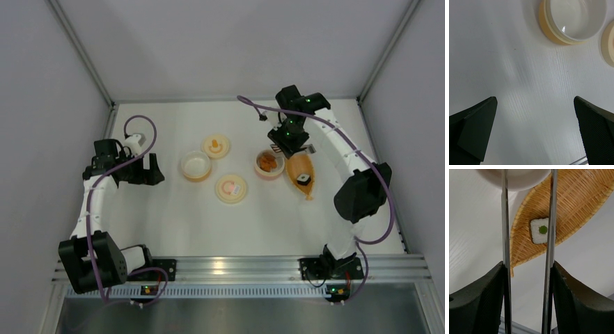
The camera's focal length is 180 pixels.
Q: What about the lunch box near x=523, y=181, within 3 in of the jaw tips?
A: no
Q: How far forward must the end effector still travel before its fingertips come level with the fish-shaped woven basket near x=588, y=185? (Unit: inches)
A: about 6.4 in
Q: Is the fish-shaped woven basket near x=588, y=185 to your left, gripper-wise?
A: no
